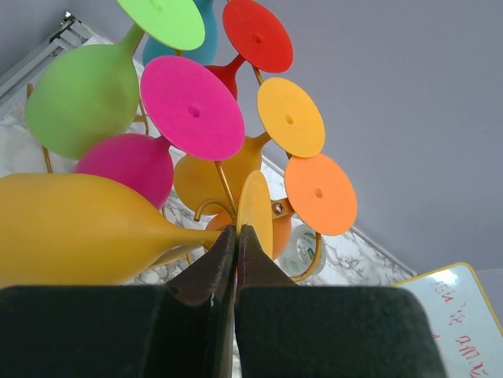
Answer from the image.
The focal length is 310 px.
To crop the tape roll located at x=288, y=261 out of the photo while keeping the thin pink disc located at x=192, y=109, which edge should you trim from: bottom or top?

bottom

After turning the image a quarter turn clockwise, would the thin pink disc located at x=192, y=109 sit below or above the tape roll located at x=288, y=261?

above

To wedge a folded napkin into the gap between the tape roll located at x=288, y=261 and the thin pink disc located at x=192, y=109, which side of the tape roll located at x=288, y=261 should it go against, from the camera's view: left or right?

left

